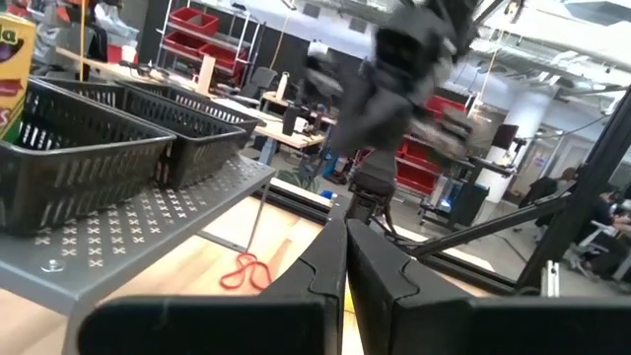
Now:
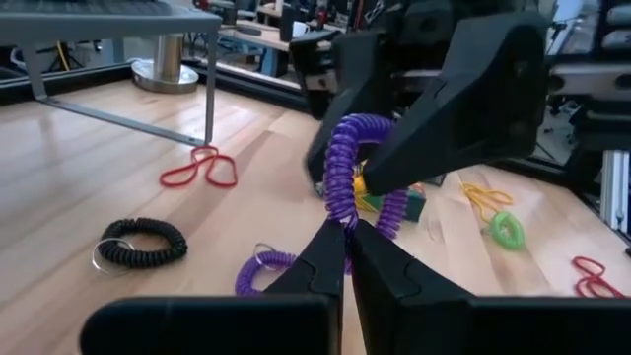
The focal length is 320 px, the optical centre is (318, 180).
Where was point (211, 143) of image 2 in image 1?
[250, 250]
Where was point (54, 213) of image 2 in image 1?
hidden
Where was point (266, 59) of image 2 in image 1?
[266, 145]
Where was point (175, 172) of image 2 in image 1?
[230, 275]
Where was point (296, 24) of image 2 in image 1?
[298, 119]
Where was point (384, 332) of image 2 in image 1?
on the gripper
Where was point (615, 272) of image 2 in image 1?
out of view
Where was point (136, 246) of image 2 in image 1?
hidden
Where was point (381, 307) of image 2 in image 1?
on the gripper
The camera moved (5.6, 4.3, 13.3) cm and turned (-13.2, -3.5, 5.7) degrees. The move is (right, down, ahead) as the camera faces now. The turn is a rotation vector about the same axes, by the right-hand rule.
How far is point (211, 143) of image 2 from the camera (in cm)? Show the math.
Match in image 1: (250, 250)
Lens distortion: small
Without the rotation = (250, 250) rotated by (13.2, 3.5, -5.7) degrees = (275, 180)
Shift in x = 275 - 211 = 64 px
Pixels from centre = 275 - 318 = -43 px
Depth = (focal length * move right - pixels from centre * move ahead) / shift = (320 * 5.6 - (-43) * 13.3) / 64 = (1792 - (-571.9)) / 64 = 2363.9 / 64 = 36.9 cm
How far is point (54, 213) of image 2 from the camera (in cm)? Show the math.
Match in image 1: hidden, so can't triangulate
Depth by eye ~ 22.4 cm
